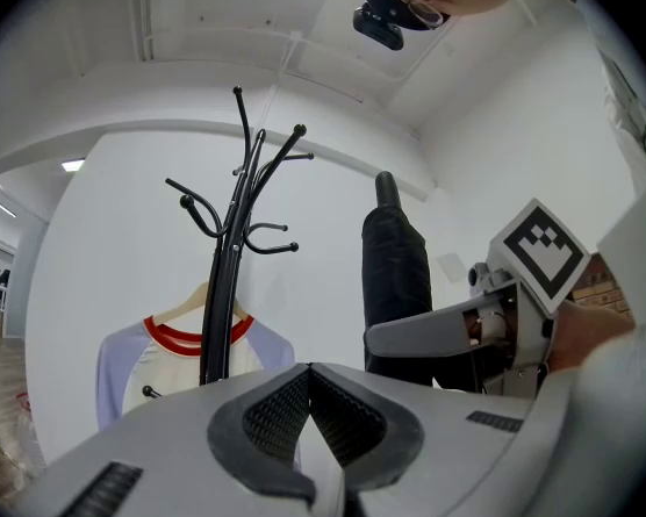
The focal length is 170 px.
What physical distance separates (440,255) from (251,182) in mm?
1316

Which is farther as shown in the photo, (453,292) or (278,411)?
(453,292)

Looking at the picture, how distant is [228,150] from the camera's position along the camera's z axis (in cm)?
79.8

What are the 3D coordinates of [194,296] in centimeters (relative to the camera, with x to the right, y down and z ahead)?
(-27.0, 7.8, 30.9)

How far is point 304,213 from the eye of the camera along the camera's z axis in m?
0.831

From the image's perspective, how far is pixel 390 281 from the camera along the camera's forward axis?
14.5cm

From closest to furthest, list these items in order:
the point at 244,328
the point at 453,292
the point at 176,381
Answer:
the point at 176,381 → the point at 244,328 → the point at 453,292

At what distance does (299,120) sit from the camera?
99.1cm

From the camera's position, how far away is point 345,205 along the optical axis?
3.128 feet

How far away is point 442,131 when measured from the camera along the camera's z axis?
1.378 m

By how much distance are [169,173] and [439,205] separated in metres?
1.876

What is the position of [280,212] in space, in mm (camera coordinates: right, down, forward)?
(-192, -216, 781)

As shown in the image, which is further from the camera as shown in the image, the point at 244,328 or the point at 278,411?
the point at 244,328

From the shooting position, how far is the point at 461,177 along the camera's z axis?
1189 mm

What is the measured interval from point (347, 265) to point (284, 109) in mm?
1122

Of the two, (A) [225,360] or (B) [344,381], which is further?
(A) [225,360]

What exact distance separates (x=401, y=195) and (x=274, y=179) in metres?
0.899

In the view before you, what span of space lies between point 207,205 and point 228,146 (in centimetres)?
72.7

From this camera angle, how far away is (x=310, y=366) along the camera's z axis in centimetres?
9.5

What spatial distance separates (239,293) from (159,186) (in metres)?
0.653

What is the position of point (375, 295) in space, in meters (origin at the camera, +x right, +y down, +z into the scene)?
(0.047, 0.032, 0.149)

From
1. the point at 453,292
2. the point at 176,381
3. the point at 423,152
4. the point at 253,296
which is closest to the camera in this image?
the point at 176,381

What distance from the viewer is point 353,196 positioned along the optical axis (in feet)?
3.291
